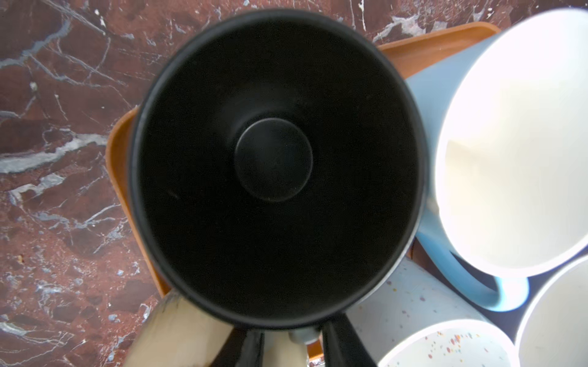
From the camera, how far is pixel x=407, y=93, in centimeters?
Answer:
Its depth is about 6.1 centimeters.
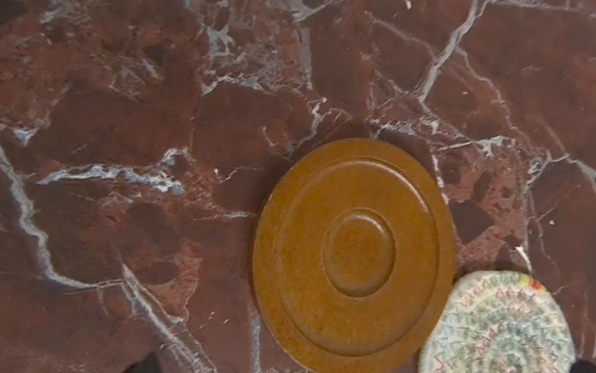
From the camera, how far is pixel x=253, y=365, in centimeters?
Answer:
Its depth is about 22.5 centimeters.
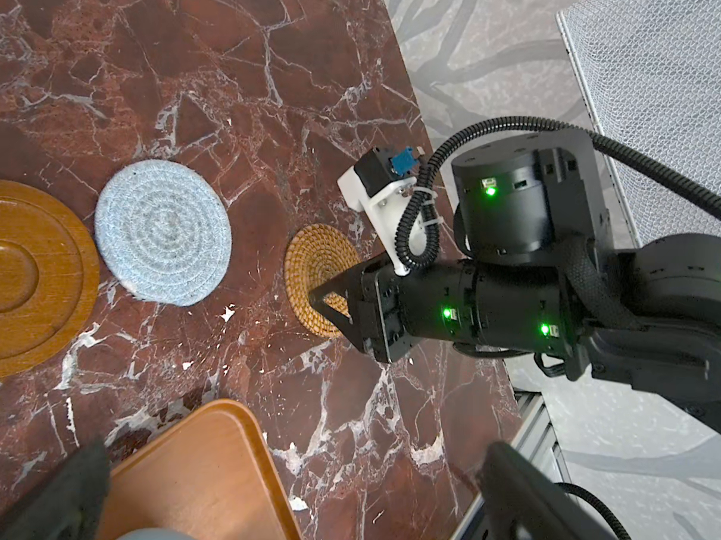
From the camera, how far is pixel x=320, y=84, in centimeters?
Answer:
Its depth is about 44.9 centimeters.
